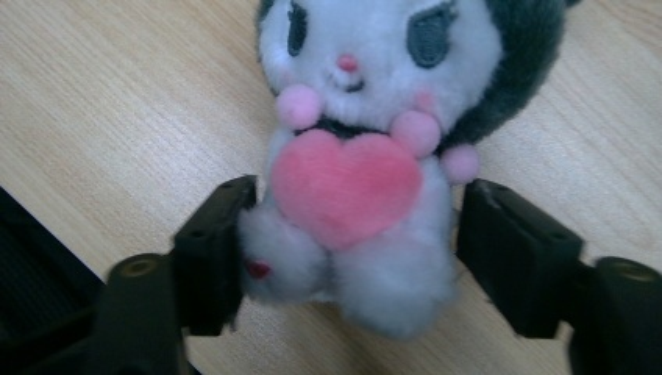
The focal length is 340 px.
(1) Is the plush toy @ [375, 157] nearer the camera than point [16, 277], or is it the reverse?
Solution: The plush toy @ [375, 157]
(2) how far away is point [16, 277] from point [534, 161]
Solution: 22.5 centimetres
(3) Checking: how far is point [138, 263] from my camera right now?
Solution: 6.6 centimetres
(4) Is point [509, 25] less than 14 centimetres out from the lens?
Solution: Yes
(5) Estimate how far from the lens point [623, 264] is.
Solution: 6.3 centimetres
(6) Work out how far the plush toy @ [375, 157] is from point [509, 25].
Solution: 4.1 centimetres
